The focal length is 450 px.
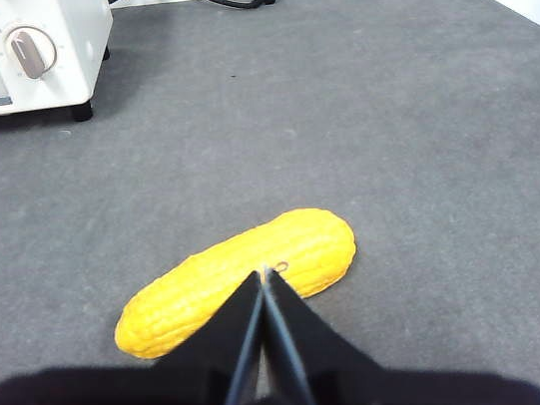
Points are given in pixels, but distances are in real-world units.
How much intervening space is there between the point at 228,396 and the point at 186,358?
0.012m

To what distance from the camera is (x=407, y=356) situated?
229mm

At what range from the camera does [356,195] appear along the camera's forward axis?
1.070ft

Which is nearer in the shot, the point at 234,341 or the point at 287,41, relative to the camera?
the point at 234,341

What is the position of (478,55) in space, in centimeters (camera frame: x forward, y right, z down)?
(49.3, 22.8, -16.1)

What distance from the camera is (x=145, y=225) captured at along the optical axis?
1.016ft

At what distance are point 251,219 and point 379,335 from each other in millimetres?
116

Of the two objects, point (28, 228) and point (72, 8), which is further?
point (72, 8)

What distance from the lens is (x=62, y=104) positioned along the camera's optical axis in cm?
38.8

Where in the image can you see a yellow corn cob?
(237, 279)

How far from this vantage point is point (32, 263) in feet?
0.943

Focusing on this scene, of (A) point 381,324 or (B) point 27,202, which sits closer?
(A) point 381,324

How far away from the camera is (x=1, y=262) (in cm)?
28.9

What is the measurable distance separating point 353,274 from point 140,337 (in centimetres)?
12.6

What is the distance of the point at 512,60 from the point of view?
480 mm

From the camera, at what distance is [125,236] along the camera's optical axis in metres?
0.303

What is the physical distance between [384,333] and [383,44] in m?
0.394

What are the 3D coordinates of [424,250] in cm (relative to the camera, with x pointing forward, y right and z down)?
(28.3, 9.6, 3.0)
